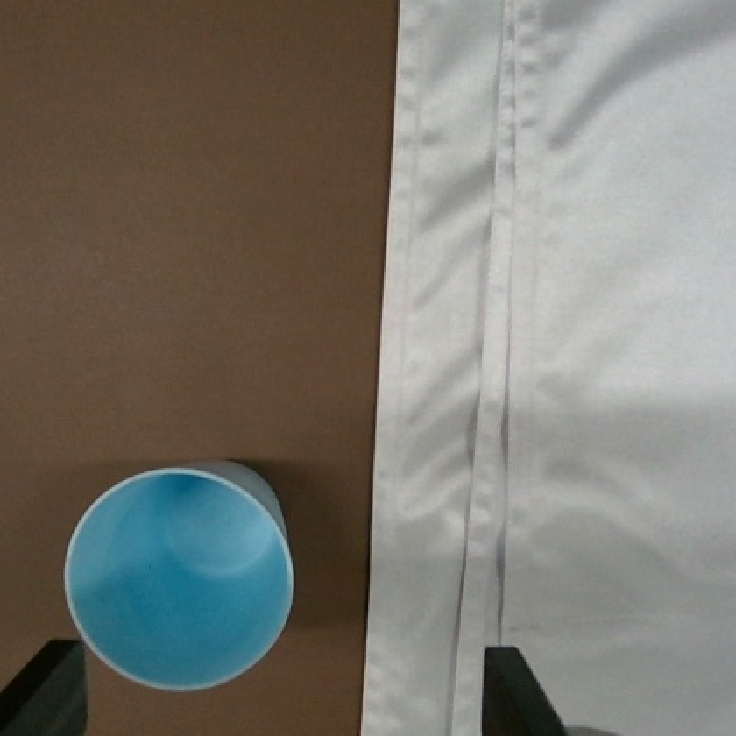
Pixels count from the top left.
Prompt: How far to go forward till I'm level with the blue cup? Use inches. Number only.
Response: 5.2

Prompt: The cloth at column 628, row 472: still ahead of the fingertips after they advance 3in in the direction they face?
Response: Yes.

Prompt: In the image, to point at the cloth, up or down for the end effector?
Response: up

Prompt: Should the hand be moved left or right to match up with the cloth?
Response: right

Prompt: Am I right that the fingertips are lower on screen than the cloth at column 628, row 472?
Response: Yes.

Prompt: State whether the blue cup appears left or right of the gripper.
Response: left

